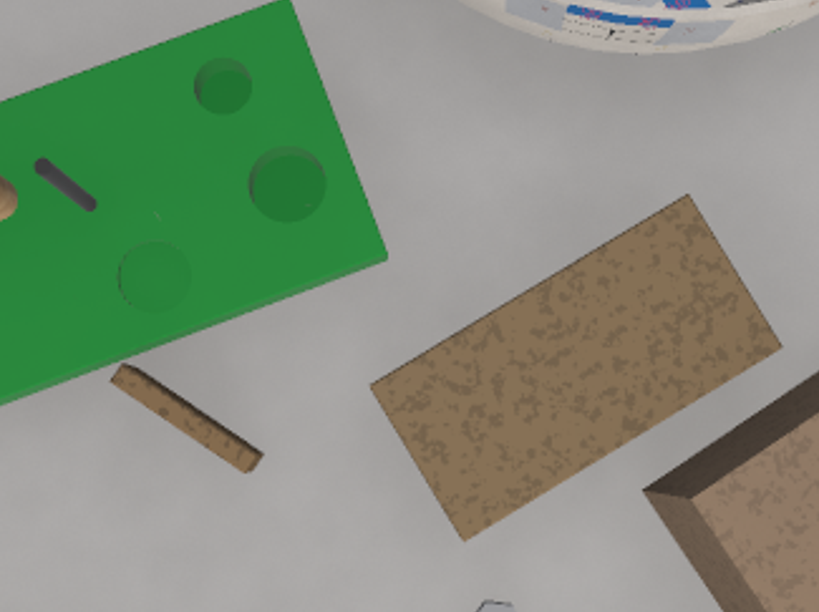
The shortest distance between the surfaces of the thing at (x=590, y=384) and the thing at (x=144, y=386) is 0.042 meters.
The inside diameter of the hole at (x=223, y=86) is 0.019 meters.
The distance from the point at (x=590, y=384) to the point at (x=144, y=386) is 0.143 meters.
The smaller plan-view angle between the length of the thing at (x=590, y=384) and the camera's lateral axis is 31°.
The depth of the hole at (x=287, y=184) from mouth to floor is 0.016 meters.
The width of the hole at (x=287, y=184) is 0.026 meters.
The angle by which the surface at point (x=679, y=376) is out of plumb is 90°.
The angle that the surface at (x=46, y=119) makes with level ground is 0°.
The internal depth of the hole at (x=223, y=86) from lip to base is 0.017 meters.
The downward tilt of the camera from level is 85°.
